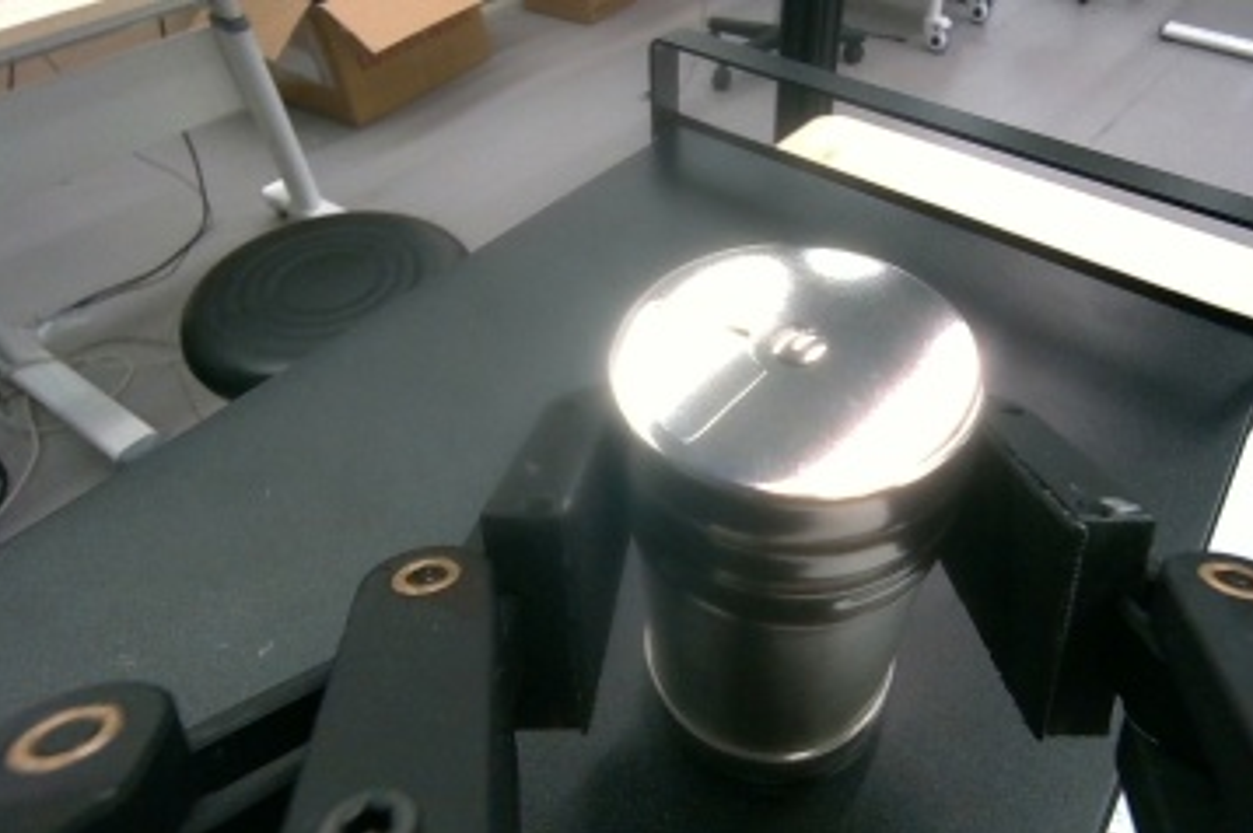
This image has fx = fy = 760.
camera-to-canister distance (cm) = 6
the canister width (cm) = 3
